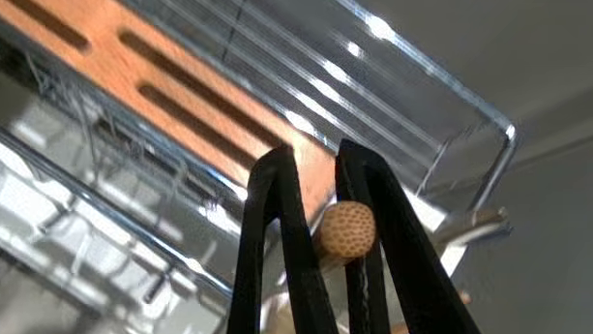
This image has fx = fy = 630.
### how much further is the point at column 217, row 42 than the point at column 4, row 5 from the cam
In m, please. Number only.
0.392

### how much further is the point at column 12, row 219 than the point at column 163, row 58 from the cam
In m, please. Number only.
0.310

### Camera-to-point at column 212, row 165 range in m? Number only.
0.328

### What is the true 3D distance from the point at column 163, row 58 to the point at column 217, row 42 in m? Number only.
0.390

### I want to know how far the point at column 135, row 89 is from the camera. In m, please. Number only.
0.333

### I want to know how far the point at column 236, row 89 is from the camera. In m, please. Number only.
0.343

